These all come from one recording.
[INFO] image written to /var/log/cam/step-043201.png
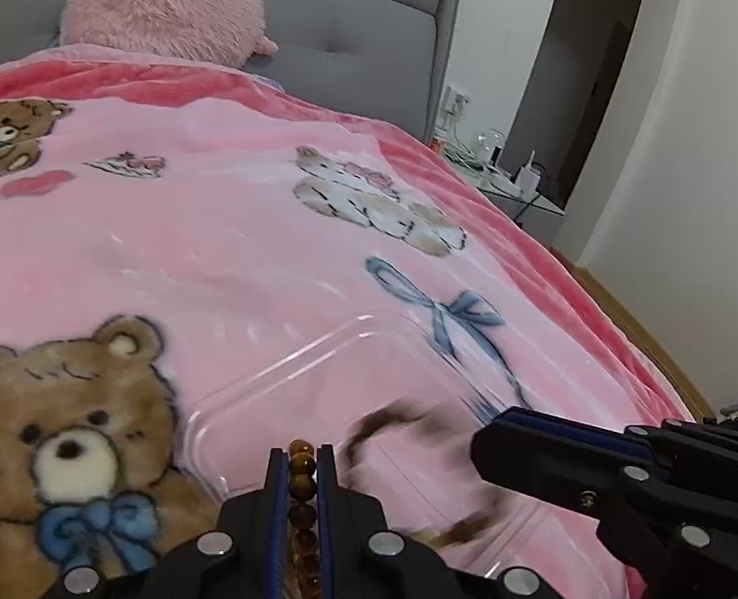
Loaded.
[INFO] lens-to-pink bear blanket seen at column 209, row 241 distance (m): 0.323
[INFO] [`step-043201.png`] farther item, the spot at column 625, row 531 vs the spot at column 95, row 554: spot at column 95, row 554
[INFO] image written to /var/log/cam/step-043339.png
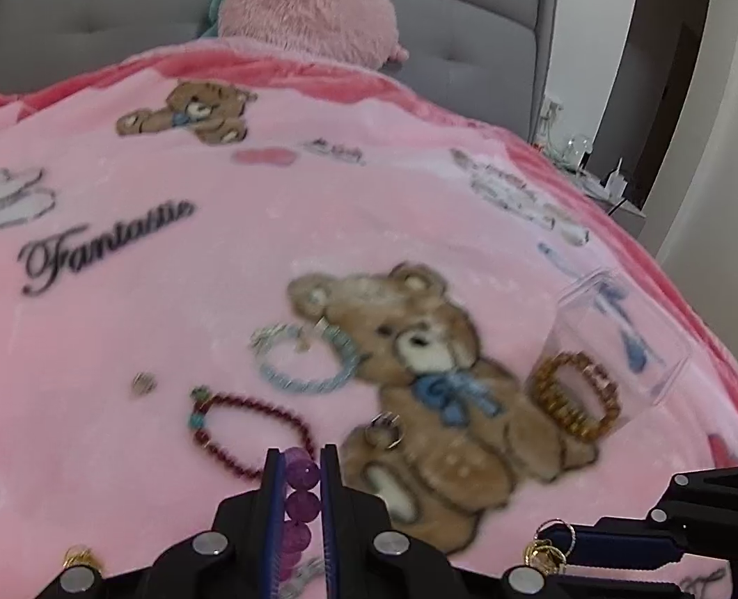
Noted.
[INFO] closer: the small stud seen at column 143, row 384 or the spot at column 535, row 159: small stud seen at column 143, row 384
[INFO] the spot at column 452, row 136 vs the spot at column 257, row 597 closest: spot at column 257, row 597
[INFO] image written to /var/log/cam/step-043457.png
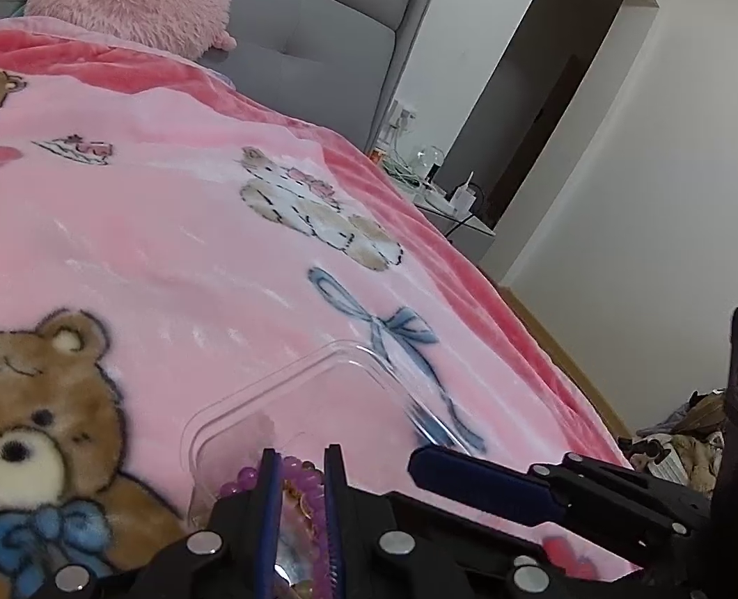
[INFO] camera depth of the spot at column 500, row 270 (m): 2.309
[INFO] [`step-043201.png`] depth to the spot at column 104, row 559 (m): 0.119
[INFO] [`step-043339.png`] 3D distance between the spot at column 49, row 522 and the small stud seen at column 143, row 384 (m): 0.094
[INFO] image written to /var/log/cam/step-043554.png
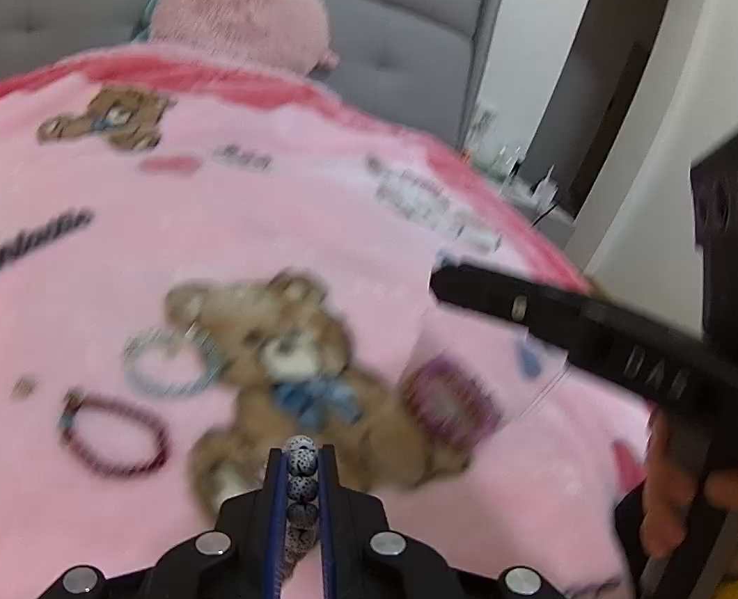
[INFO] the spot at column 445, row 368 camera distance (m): 0.316
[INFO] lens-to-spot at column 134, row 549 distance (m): 0.150
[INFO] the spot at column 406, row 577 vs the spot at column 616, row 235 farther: spot at column 616, row 235
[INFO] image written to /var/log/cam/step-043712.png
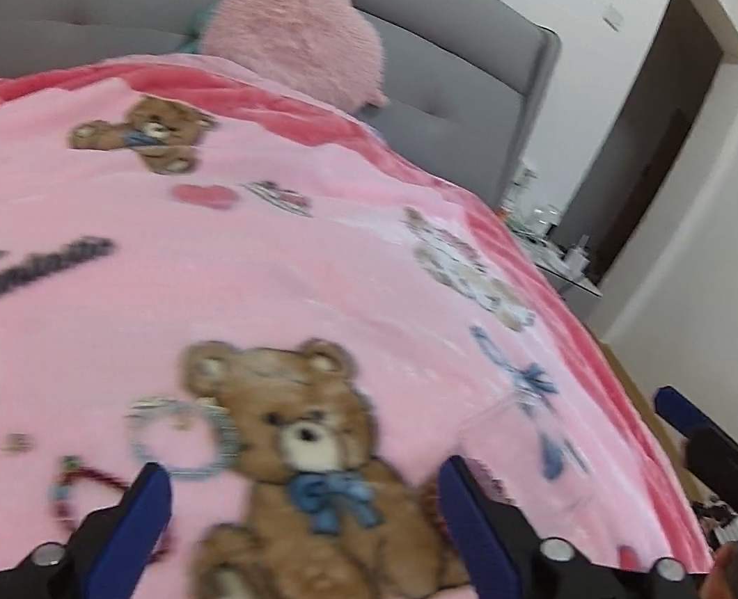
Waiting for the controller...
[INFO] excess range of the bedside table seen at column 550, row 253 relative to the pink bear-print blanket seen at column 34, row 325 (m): 1.123
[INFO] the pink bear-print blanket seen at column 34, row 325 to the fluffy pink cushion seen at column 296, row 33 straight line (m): 0.761
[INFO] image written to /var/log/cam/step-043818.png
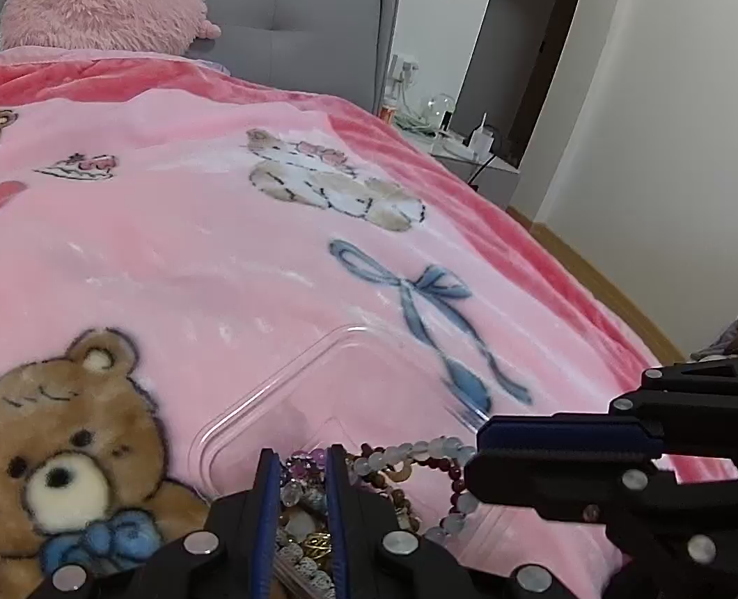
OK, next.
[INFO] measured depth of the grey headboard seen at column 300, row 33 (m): 0.867
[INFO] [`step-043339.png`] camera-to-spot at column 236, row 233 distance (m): 0.341
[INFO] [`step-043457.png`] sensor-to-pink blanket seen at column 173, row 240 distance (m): 0.307
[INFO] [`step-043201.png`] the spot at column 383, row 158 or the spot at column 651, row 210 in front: spot at column 383, row 158
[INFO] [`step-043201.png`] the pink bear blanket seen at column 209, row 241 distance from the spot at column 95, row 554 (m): 0.252
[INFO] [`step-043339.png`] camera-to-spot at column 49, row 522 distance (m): 0.129
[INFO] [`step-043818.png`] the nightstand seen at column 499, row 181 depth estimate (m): 1.260
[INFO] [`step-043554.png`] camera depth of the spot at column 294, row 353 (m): 0.294
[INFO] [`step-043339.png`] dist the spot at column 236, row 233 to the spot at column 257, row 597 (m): 0.314
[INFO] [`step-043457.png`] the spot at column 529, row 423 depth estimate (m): 0.369
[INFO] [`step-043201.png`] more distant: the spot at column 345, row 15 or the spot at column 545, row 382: spot at column 345, row 15
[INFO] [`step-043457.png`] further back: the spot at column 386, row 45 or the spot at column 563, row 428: spot at column 386, row 45
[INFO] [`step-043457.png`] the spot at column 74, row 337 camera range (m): 0.194
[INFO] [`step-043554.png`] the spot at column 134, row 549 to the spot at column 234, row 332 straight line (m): 0.168
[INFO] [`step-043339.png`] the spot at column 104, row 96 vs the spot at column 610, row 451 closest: spot at column 610, row 451
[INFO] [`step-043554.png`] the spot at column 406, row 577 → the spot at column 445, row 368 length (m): 0.256
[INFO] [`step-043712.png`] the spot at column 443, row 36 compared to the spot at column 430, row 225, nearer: spot at column 430, row 225
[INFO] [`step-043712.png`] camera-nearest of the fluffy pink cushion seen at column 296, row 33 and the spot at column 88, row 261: spot at column 88, row 261
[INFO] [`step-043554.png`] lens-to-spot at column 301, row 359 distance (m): 0.292
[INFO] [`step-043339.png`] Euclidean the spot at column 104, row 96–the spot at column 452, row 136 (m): 0.602
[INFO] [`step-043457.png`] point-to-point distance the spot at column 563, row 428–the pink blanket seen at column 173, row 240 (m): 0.401
